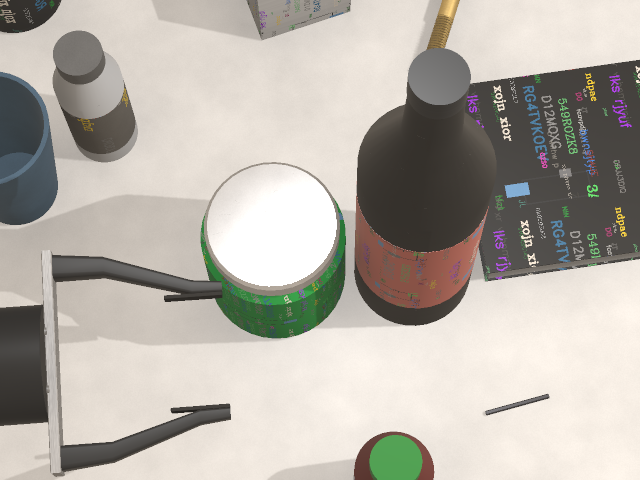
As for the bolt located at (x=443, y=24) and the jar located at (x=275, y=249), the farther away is the bolt.
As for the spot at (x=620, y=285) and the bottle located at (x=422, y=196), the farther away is the spot at (x=620, y=285).
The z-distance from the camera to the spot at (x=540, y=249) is 1031 millimetres.
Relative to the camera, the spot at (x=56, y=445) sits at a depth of 913 millimetres.
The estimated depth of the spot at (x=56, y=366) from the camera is 926 millimetres.
